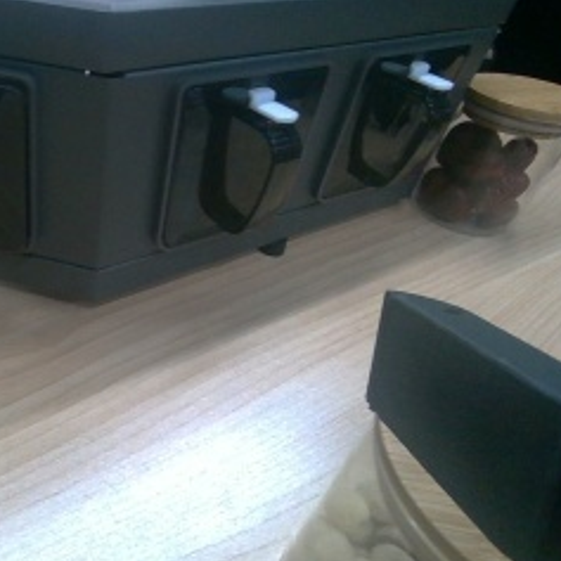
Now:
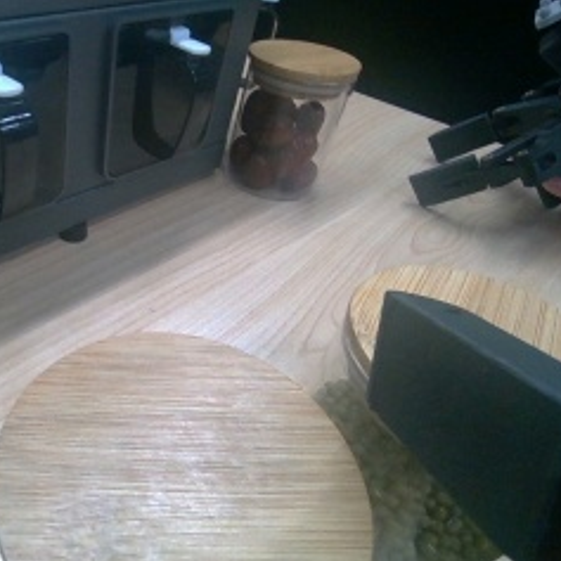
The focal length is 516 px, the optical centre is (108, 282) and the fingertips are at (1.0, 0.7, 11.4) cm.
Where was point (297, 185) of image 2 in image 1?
[493, 222]
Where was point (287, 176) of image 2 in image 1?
[485, 212]
